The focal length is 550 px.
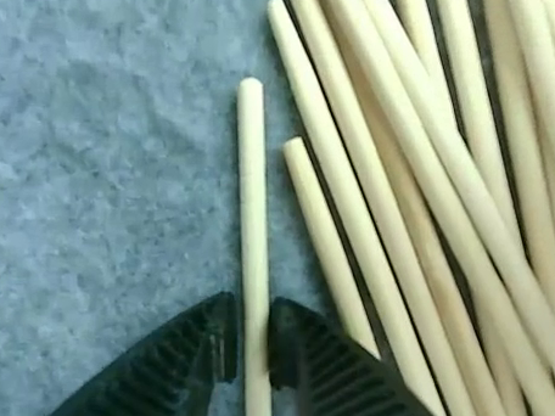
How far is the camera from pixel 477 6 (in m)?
0.12

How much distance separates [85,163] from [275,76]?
0.149ft

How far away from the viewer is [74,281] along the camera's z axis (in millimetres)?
119

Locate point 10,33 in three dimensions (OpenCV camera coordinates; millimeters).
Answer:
(-57, -37, 117)

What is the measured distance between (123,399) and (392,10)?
3.57 inches

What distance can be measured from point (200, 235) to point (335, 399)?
0.154 feet

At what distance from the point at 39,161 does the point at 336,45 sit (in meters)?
0.07

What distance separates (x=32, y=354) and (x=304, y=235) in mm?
65

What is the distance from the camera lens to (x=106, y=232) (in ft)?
0.39

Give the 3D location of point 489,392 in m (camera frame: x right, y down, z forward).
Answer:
(0.046, 0.040, 0.120)

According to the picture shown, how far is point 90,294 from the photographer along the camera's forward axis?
0.12m

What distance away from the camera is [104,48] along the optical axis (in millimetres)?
118

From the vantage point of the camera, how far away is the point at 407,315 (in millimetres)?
120

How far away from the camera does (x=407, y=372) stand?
12.0cm

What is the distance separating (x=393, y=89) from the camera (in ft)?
0.37

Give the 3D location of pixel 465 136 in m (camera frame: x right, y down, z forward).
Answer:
(0.041, -0.015, 0.119)

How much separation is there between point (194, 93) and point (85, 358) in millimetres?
62

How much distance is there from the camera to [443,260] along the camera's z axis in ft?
0.39
